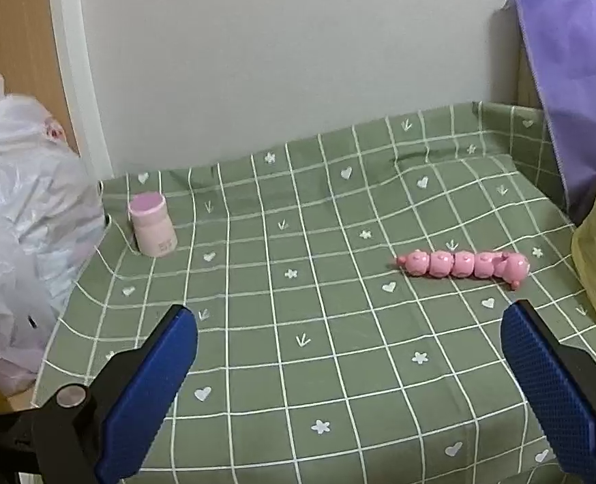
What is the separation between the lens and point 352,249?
1.607 ft

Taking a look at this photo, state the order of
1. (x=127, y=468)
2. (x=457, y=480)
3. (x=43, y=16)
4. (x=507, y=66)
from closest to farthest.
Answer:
(x=127, y=468) → (x=457, y=480) → (x=43, y=16) → (x=507, y=66)

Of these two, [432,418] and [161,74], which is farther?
[161,74]

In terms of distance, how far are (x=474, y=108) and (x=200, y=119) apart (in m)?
0.379

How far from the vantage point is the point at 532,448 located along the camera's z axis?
0.302m

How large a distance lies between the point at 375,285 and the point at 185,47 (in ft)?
1.213

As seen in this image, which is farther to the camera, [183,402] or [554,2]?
[554,2]

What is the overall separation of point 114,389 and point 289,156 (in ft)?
1.649

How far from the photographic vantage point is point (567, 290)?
385mm

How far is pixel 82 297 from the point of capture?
0.409m

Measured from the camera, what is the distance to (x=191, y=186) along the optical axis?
1.842ft

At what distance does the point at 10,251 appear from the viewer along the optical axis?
28.6cm

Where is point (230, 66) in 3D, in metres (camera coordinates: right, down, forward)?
(-0.091, -0.221, 0.498)

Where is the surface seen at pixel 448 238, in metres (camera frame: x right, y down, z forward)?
(0.180, -0.003, 0.480)

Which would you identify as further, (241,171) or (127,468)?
(241,171)

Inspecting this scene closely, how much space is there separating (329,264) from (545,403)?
39.3cm

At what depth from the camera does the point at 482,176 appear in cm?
50.2

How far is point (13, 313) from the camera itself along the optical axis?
0.972 feet

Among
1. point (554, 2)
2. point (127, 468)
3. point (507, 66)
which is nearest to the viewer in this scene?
point (127, 468)

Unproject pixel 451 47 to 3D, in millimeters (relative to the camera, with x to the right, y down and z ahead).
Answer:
(210, -269, 507)

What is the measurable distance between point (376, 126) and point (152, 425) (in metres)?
0.510

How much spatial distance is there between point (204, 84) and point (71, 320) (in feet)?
1.081

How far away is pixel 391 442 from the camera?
0.951ft
